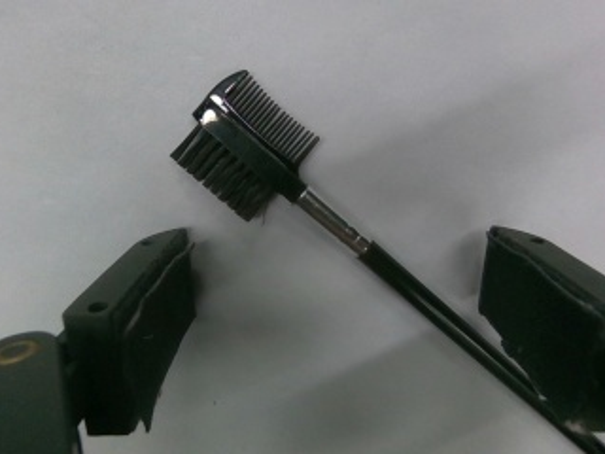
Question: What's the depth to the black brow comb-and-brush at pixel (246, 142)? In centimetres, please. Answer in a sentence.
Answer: In this image, the depth of the black brow comb-and-brush at pixel (246, 142) is roughly 8.8 cm.

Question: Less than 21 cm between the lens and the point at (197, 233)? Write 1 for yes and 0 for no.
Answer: 1

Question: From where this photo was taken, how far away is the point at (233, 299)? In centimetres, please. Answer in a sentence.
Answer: Measured from the camera, the point at (233, 299) is 10.2 cm away.

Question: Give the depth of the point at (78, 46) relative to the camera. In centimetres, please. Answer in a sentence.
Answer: The point at (78, 46) lies at roughly 8.7 cm from the camera.

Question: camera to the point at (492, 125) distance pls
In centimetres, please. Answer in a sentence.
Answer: The point at (492, 125) appears at a camera distance of 9.8 cm.

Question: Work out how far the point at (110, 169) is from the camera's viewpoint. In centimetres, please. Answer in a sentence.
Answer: As far as I can tell, the point at (110, 169) is 9.3 cm from the camera.

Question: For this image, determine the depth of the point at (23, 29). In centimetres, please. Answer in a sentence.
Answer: From the lens, the point at (23, 29) is about 8.5 cm away.

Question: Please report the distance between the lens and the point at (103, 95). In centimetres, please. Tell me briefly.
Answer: The point at (103, 95) is at a depth of 8.9 cm.

